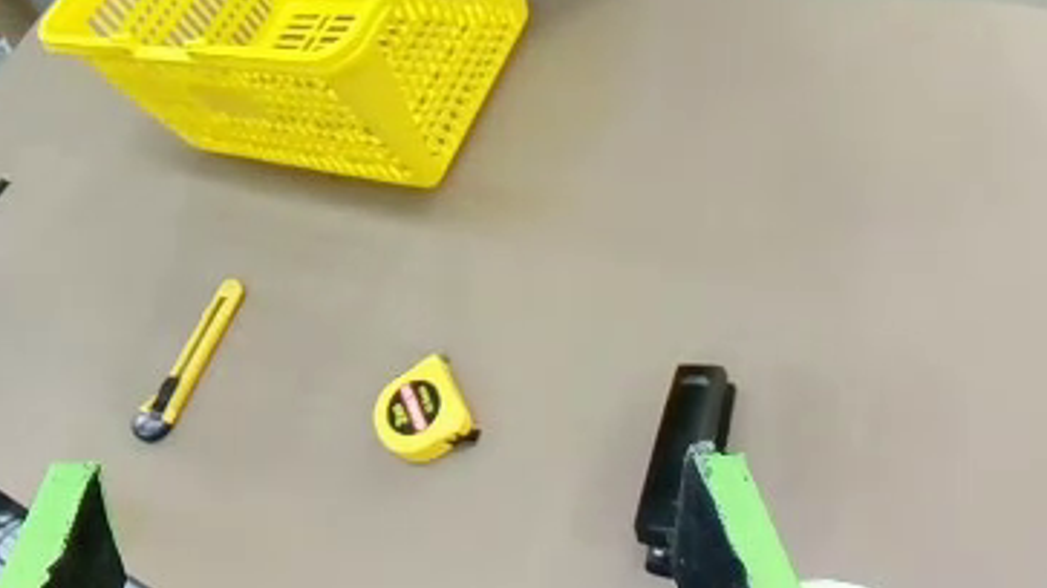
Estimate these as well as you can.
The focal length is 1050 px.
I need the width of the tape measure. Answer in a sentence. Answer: Width-wise, the tape measure comes in at 58 mm.
